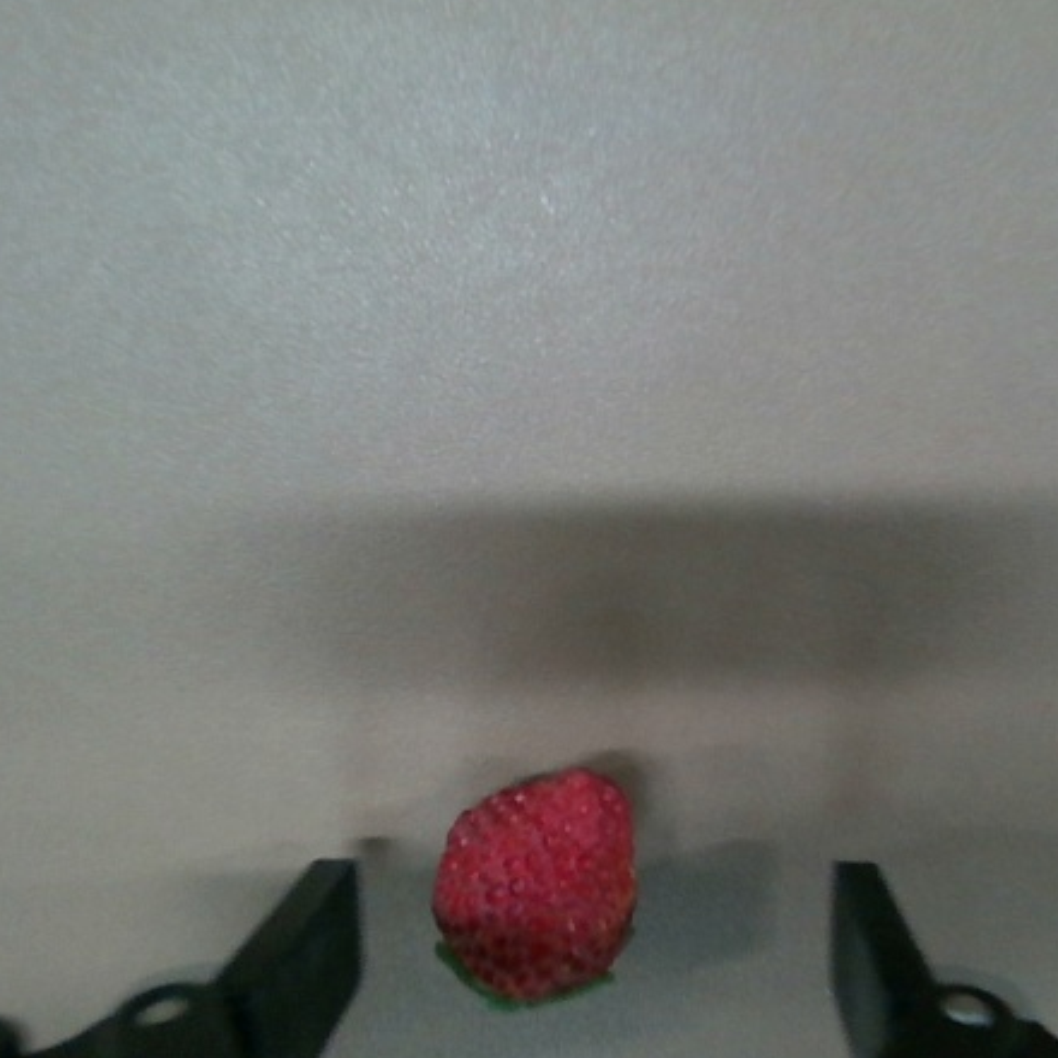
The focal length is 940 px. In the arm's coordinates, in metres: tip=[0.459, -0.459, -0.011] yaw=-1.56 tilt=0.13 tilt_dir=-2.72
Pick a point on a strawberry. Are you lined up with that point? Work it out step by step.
Strawberry: at (537, 869)
Going straight down, the gripper lands at: (595, 894)
Offset right in the picture ≈ -0.008 m
Offset up in the picture ≈ 0.019 m
Picture right, in the arm's axes = (cos(yaw), sin(yaw)) = (cos(-1.56), sin(-1.56)) = (0.011, -1.000)
Picture up, in the arm's axes = (-sin(yaw), cos(yaw)) = (1.000, 0.011)
Move = offset right × picture right + offset up × picture up = -0.008 × (0.011, -1.000) + 0.019 × (1.000, 0.011) = (0.019, 0.008) m
New position = tip + move = (0.459, -0.459) + (0.019, 0.008) = (0.478, -0.451) m
Distance to move = √(0.019² + 0.008²) = 0.021 m
Lined up (within 0.02 m)? 0.021 ≥ 0.02, so no
